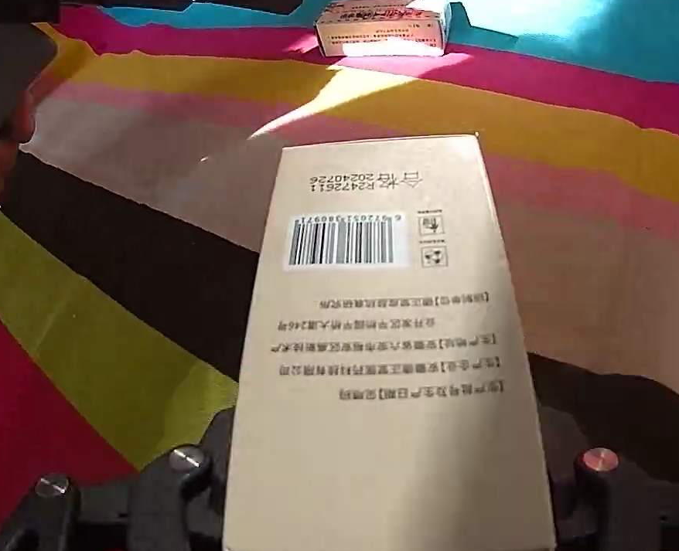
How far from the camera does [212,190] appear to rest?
21.9cm

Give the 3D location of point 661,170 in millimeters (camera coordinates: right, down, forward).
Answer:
(138, -45, 169)

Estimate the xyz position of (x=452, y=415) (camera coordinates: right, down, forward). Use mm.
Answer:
(19, 24, 77)

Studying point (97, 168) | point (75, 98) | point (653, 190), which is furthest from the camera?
point (75, 98)

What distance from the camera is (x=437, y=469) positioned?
72 mm

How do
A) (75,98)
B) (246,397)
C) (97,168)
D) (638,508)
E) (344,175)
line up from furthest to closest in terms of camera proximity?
1. (75,98)
2. (97,168)
3. (344,175)
4. (246,397)
5. (638,508)

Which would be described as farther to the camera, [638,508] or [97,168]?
[97,168]

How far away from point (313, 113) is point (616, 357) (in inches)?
7.36

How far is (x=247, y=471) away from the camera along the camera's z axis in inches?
2.99

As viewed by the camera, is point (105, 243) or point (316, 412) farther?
point (105, 243)

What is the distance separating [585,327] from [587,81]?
0.502ft

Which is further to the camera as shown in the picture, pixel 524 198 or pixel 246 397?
pixel 524 198

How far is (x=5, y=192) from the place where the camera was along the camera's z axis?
27.8 centimetres

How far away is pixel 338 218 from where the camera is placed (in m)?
0.10

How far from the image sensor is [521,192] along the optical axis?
179mm

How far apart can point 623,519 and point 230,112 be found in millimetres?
265

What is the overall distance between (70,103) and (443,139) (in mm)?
356

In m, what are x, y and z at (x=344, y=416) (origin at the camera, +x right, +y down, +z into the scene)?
(0.001, 0.024, 0.079)

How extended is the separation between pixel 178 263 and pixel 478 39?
0.21 metres

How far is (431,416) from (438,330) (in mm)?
17

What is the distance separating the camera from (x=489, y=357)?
82 millimetres

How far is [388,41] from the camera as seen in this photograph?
0.844 ft

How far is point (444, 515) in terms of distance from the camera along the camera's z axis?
0.07 m
